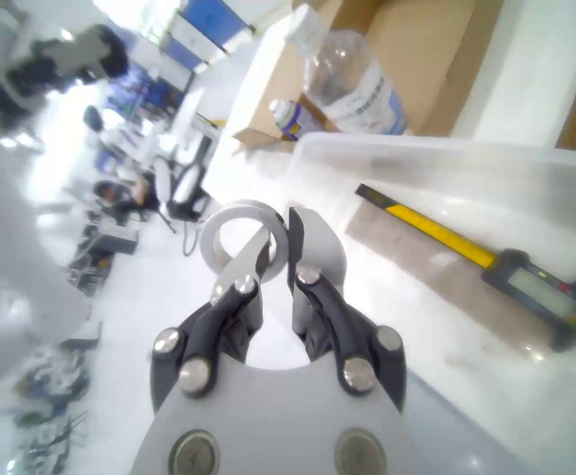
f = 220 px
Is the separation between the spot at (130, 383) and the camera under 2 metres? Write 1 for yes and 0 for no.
0
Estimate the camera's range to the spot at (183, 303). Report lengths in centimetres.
~227 centimetres
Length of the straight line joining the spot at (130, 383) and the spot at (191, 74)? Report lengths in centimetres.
~569 centimetres
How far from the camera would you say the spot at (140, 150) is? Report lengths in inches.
~89 inches
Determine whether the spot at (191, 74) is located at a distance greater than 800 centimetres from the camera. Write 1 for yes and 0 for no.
0
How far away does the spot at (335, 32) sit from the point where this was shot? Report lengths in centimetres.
~17 centimetres
